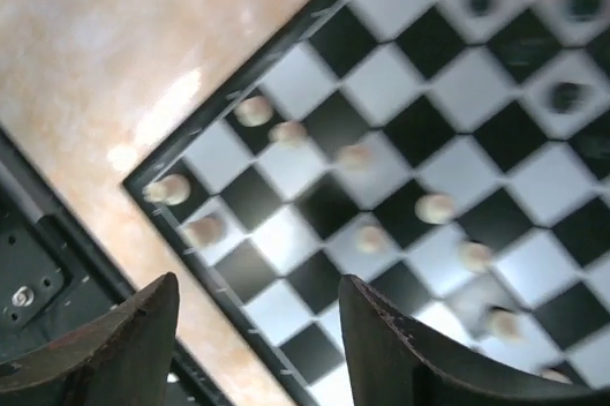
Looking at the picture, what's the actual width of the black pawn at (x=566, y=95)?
The black pawn at (x=566, y=95): about 1.5 centimetres.
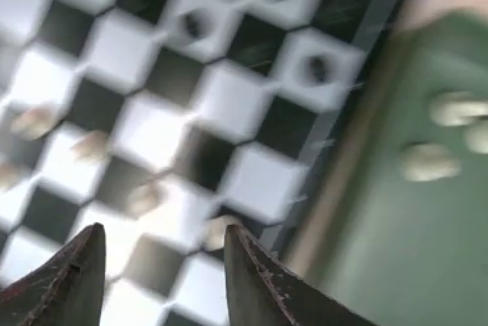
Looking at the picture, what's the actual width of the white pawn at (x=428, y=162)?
The white pawn at (x=428, y=162): about 1.9 centimetres.
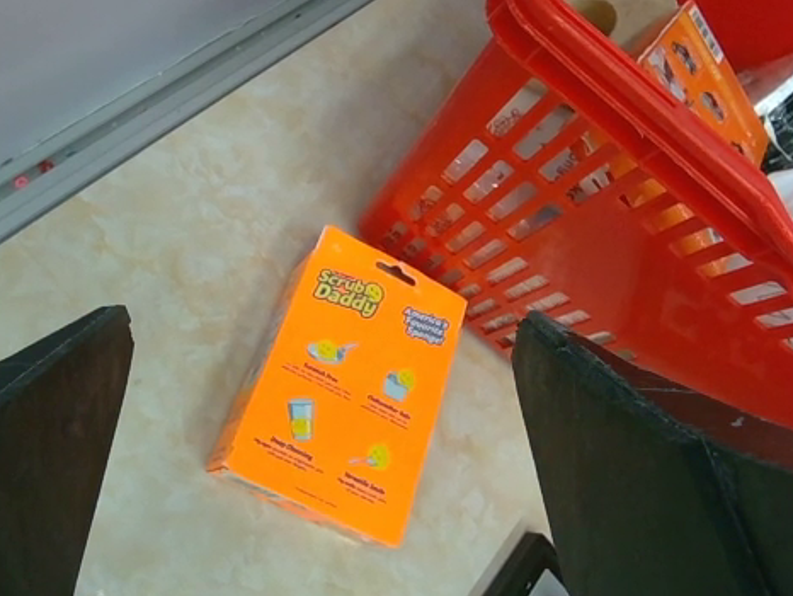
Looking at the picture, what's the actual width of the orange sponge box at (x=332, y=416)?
The orange sponge box at (x=332, y=416): about 10.4 centimetres.
